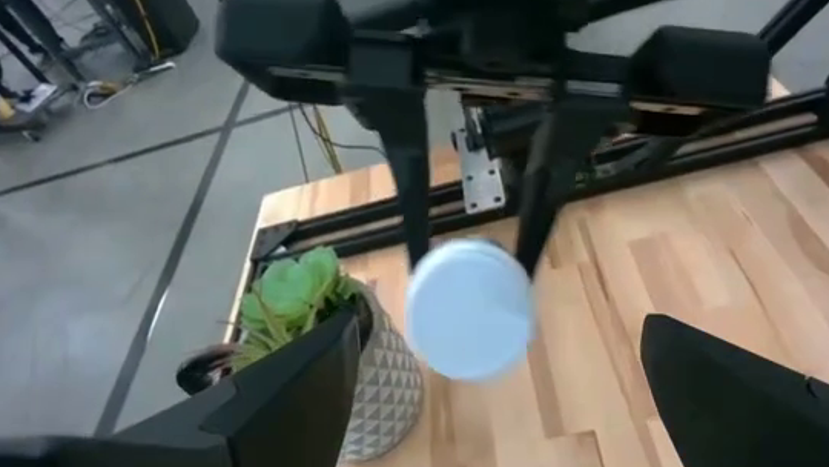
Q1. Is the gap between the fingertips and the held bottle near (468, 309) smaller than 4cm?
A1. yes

